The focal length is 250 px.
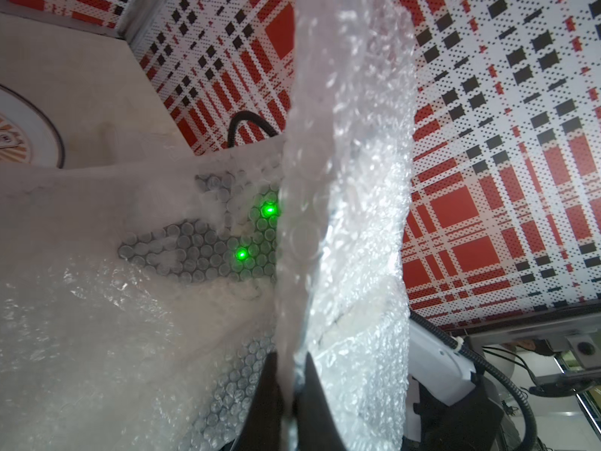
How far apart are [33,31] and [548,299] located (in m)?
1.11

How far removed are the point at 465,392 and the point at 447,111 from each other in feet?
1.42

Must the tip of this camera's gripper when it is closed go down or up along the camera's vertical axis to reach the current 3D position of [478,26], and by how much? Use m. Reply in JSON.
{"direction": "up", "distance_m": 0.360}

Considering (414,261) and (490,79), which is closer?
(490,79)

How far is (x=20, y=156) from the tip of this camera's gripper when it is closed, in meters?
0.49

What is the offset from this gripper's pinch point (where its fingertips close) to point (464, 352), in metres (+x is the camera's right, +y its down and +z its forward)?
(0.217, 0.104, 0.247)

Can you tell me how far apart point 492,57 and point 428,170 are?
0.20 meters

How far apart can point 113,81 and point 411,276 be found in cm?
79.5

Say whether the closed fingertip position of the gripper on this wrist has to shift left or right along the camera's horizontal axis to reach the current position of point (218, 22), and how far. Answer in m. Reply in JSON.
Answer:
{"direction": "left", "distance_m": 0.179}

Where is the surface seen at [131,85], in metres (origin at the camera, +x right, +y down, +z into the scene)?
(-0.385, -0.297, 0.550)

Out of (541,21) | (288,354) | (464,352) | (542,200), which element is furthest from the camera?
(542,200)

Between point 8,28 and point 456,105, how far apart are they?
0.78 m

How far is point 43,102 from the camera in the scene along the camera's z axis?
0.39 m

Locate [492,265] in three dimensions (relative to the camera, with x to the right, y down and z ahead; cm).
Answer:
(41.6, 8.2, 57.9)

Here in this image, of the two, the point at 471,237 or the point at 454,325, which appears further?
the point at 454,325

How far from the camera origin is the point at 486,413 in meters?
0.29

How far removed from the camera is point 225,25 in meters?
0.55

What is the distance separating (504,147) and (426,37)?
235 mm

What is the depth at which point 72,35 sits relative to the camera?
0.47m

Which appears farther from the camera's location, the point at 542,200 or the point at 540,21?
the point at 542,200

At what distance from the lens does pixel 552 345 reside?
0.58 metres

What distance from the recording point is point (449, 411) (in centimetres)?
31.5

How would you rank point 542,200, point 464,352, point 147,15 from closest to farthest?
point 464,352 < point 542,200 < point 147,15

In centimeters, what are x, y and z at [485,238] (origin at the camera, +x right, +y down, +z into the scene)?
(38.9, 2.6, 56.0)

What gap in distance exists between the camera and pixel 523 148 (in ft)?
1.58

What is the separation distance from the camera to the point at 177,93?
647 mm

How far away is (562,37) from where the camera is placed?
414mm
